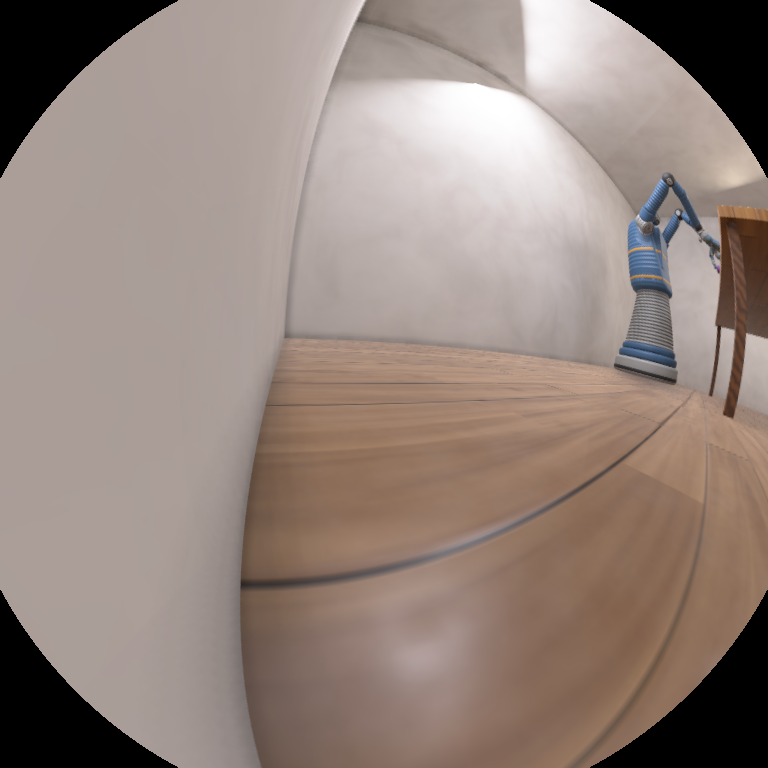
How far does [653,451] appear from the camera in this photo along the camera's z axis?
0.507ft

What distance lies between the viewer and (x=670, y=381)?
3.472 ft

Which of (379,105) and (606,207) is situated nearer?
(379,105)

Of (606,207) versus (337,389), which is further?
(606,207)

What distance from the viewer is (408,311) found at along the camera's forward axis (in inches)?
49.00

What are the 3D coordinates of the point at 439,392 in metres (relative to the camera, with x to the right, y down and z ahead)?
(0.070, 0.011, 0.328)

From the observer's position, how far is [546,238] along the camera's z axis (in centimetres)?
147.4

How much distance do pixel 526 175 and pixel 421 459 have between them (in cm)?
220.9

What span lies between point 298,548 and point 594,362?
293.1 centimetres

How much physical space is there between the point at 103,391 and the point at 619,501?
19.5 cm

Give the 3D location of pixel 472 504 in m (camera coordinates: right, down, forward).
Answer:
(0.042, 0.057, 0.110)

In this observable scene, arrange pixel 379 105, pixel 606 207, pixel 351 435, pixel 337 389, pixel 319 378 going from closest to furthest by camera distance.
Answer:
pixel 351 435 < pixel 337 389 < pixel 319 378 < pixel 379 105 < pixel 606 207

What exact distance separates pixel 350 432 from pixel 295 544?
0.355 feet

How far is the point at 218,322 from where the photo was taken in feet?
0.203

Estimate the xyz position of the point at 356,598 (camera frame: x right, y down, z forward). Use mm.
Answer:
(-8, 63, 59)

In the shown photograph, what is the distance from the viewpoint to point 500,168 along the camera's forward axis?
1218 mm

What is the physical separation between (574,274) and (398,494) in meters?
2.430

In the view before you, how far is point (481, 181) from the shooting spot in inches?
47.24

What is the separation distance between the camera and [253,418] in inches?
5.46

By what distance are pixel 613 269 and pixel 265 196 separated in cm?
344.0

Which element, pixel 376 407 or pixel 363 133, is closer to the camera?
pixel 376 407

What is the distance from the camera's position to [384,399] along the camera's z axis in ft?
0.903

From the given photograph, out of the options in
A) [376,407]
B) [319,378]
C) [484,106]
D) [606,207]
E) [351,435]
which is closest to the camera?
[351,435]
